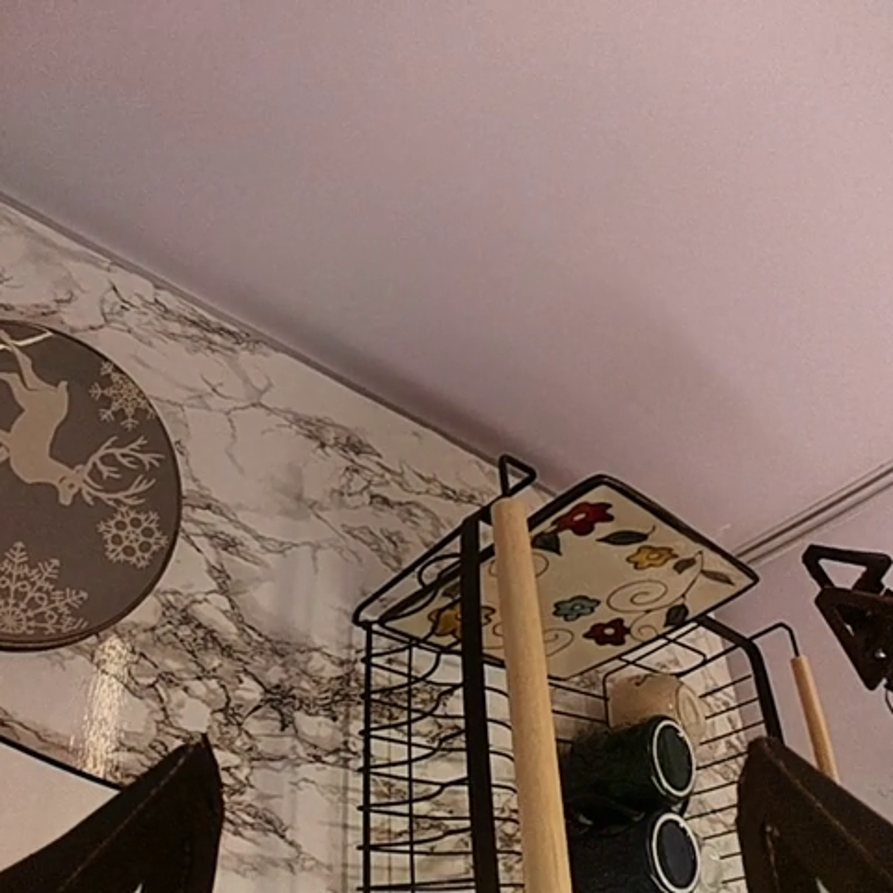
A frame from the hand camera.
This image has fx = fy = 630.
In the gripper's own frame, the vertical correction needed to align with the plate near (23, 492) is 58 millimeters down.
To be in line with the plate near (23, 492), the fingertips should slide 265 millimeters left.
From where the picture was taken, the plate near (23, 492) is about 305 millimeters away.
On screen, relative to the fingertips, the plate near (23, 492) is higher.
